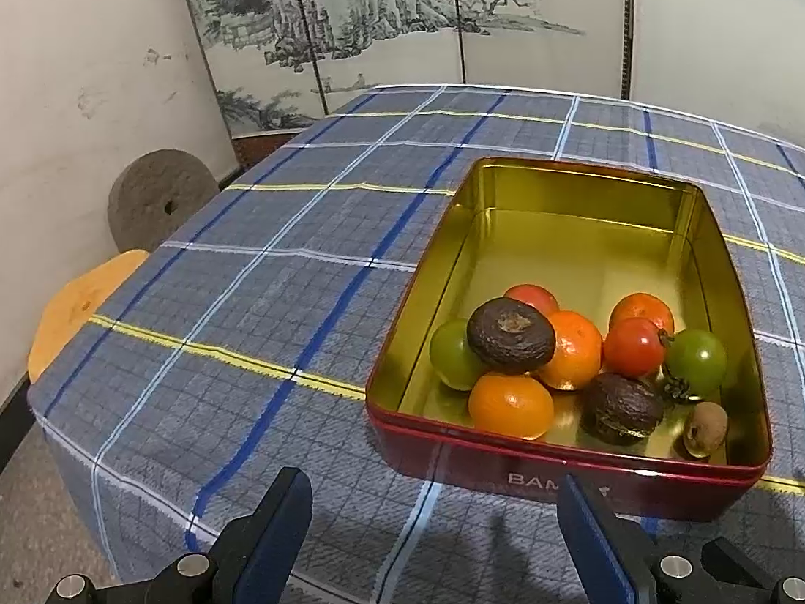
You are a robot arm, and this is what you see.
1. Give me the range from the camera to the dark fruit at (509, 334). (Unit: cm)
19.2 cm
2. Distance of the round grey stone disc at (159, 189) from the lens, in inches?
51.1 in
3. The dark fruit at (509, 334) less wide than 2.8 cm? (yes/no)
No
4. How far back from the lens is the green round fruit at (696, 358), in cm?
19.7 cm
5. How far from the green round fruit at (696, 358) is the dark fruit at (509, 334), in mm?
99 mm
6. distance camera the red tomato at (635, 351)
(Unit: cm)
19.7 cm
